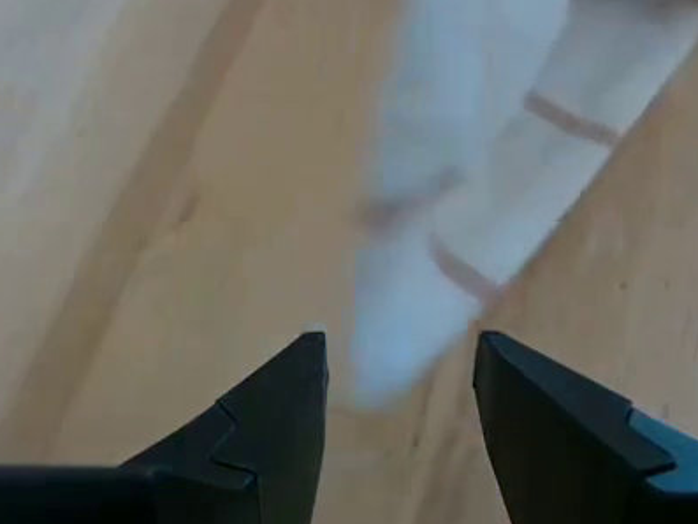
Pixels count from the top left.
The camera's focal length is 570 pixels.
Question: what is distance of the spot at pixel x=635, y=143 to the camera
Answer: 17.5 cm.

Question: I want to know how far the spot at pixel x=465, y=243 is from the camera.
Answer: 16.4 cm.

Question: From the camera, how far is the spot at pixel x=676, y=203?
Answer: 17.0 cm.

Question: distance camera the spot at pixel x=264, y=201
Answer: 16.5 cm.

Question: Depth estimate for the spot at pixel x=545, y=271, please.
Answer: 16.2 cm.

